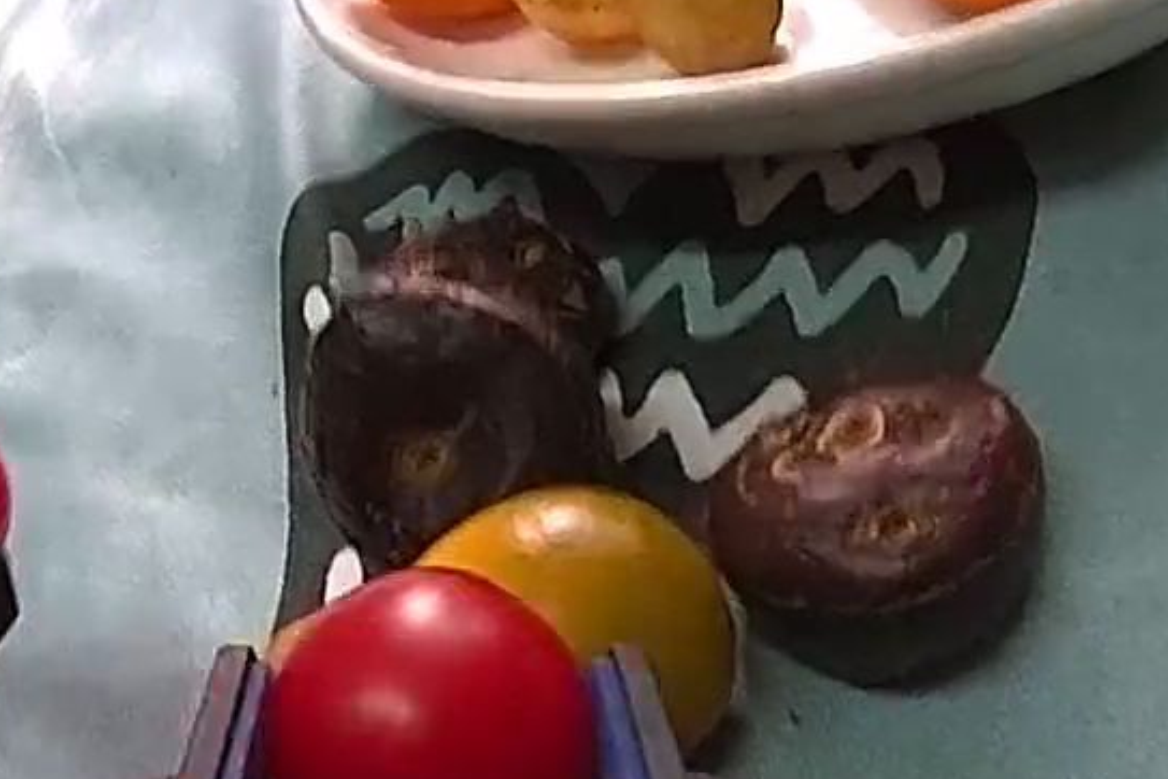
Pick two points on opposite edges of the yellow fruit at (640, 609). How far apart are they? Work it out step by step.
Physical span ≈ 3.6 cm
Edges: (493, 504), (740, 680)
Span in the image = √((740 − 493)² + (680 − 504)²) = 303 px
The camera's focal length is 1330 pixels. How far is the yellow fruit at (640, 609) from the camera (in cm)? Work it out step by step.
Distance = focal length × physical span ÷ span in the image = 1330 × 3.6 ÷ 303 = 15.8 cm
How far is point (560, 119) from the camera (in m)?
0.208
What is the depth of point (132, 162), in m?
0.336
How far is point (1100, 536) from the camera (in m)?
0.152
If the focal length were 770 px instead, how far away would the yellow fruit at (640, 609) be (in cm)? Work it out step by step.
Distance = focal length × physical span ÷ span in the image = 770 × 3.6 ÷ 303 = 9.1 cm
